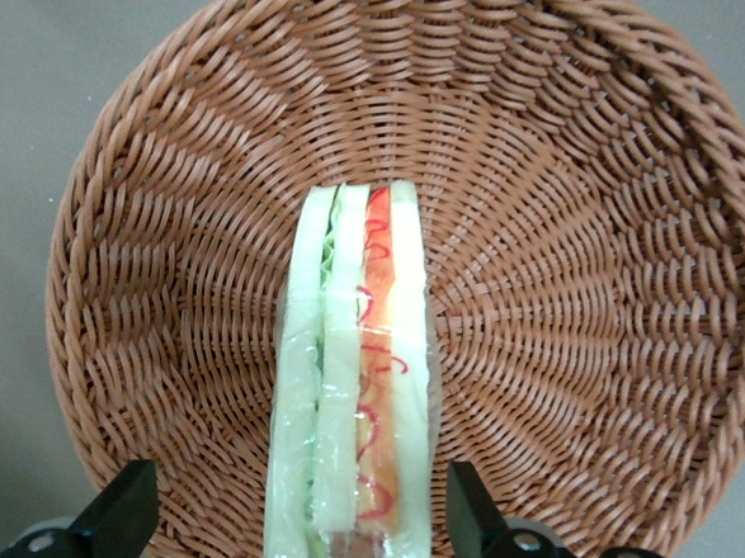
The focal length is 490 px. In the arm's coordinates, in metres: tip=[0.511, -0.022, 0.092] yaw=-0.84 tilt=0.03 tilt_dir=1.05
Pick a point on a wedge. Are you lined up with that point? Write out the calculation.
Wedge: at (352, 406)
Where the gripper would land: (305, 468)
Error right in the image ≈ 0.015 m
Error up in the image ≈ 0.024 m
Image right, in the arm's axes = (cos(yaw), sin(yaw)) = (cos(-0.84), sin(-0.84)) = (0.667, -0.745)
Image up, in the arm's axes = (-sin(yaw), cos(yaw)) = (0.745, 0.667)
Move = error right · image right + error up · image up = 0.015 · (0.667, -0.745) + 0.024 · (0.745, 0.667) = (0.028, 0.005) m
Target = tip + move = (0.511, -0.022) + (0.028, 0.005) = (0.539, -0.017) m
Length of the move = √(0.028² + 0.005²) = 0.028 m
Lined up (within 0.02 m)? 0.028 ≥ 0.02, so no
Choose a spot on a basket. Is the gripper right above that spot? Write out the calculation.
Basket: at (567, 254)
Where the gripper would land: (305, 468)
Error right in the image ≈ 0.117 m
Error up in the image ≈ 0.069 m
Image right, in the arm's axes = (cos(yaw), sin(yaw)) = (cos(-0.84), sin(-0.84)) = (0.667, -0.745)
Image up, in the arm's axes = (-sin(yaw), cos(yaw)) = (0.745, 0.667)
Move = error right · image right + error up · image up = 0.117 · (0.667, -0.745) + 0.069 · (0.745, 0.667) = (0.129, -0.041) m
Target = tip + move = (0.511, -0.022) + (0.129, -0.041) = (0.640, -0.063) m
Length of the move = √(0.129² + (-0.041)²) = 0.135 m
Lined up (within 0.02 m)? 0.135 ≥ 0.02, so no
